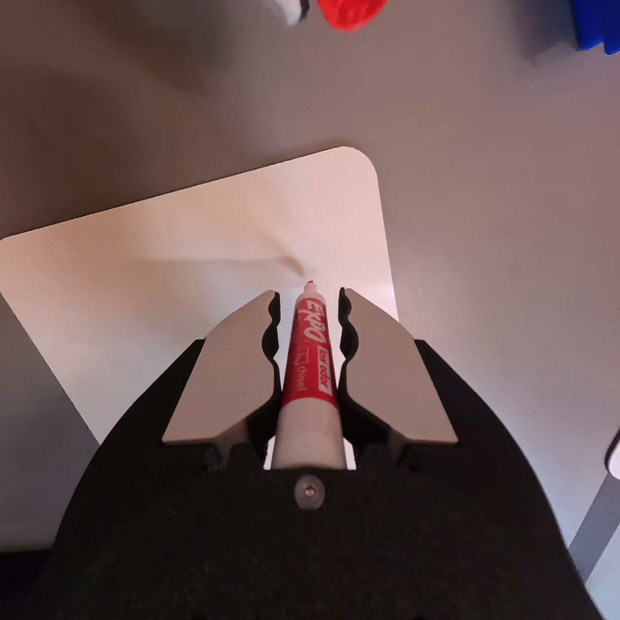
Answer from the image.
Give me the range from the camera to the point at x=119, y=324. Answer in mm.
Its depth is about 166 millimeters.
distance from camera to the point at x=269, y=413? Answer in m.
I'd say 0.071 meters.
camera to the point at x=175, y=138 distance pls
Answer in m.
0.141 meters from the camera.
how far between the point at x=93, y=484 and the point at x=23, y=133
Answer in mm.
It comes to 182 millimeters.
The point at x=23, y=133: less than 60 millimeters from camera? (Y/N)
N
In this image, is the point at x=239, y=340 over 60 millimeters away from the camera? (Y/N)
Y
